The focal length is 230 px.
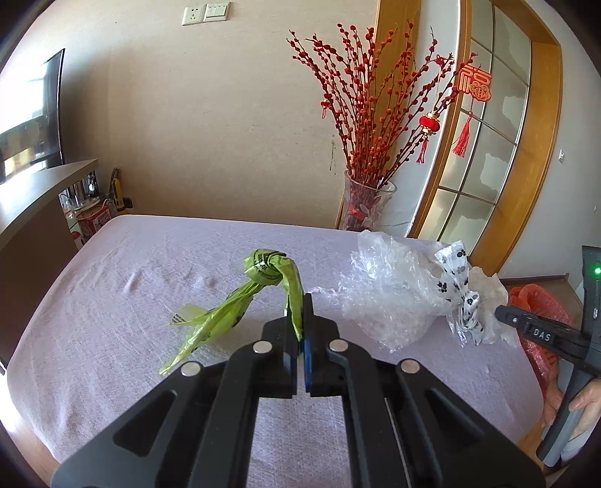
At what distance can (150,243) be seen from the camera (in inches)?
11.39

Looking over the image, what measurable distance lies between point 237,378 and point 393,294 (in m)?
0.249

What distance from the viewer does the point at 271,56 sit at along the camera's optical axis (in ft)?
1.876

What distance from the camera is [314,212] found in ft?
3.080

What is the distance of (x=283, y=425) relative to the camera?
13.7 cm

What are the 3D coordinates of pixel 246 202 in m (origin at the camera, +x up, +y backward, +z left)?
(0.171, -0.902, 0.211)

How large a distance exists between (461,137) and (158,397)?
464 mm

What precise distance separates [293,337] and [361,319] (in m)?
0.171

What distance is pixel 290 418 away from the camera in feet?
0.469

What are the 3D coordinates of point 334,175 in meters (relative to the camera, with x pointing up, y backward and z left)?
(0.269, -0.849, -0.137)

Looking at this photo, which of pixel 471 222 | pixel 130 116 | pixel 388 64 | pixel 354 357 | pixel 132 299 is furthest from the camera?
pixel 471 222

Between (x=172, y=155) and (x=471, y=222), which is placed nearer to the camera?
(x=172, y=155)

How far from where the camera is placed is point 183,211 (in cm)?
90.5

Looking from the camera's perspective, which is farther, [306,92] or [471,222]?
[471,222]

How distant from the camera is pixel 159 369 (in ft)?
0.504

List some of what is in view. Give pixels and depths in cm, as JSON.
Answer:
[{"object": "green bag", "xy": [263, 274], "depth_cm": 11.7}]

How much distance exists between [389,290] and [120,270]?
351 millimetres

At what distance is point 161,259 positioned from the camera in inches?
10.52
